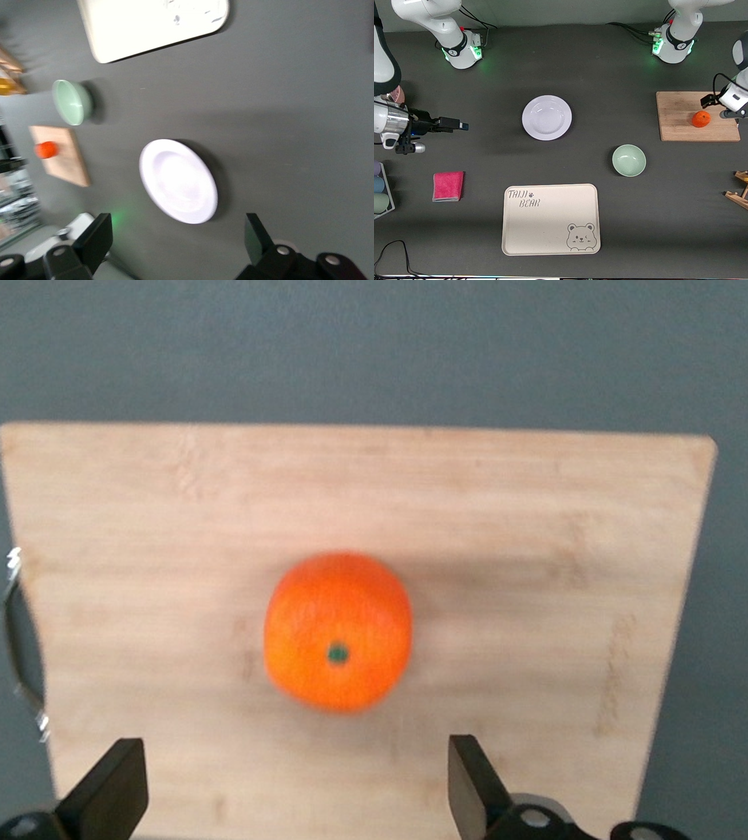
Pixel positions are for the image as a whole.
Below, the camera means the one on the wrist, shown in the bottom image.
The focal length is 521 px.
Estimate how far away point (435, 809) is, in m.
0.29
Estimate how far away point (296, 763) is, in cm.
28.6
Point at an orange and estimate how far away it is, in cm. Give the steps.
Location: (338, 630)
Opposite edges: (264, 632), (412, 632)
Apparent size = 412 - 264 = 148 px
Real size ~ 6.2 cm
Depth = focal length * real size / apparent size = 521 * 6.2 / 148 = 21.8 cm
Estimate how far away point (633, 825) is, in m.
0.10
